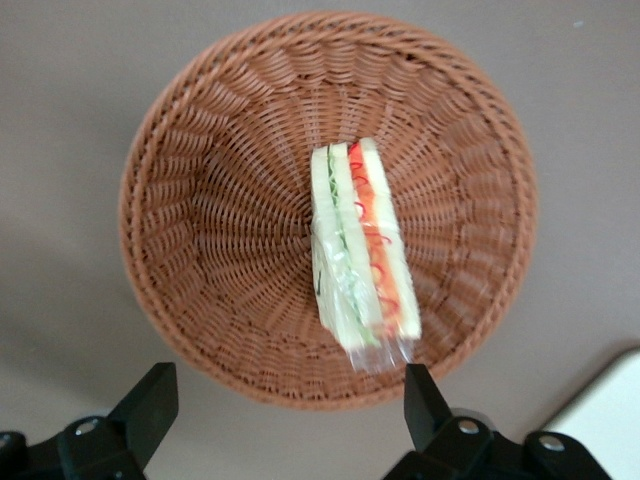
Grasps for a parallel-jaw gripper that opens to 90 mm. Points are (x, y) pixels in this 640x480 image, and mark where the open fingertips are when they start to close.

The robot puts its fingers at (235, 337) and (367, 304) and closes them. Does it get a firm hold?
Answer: No

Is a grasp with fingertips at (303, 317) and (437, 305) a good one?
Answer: Yes

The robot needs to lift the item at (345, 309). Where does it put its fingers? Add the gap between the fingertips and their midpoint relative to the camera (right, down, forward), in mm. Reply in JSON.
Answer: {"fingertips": [[306, 299], [433, 295]], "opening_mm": 77, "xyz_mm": [29, 31, 234]}

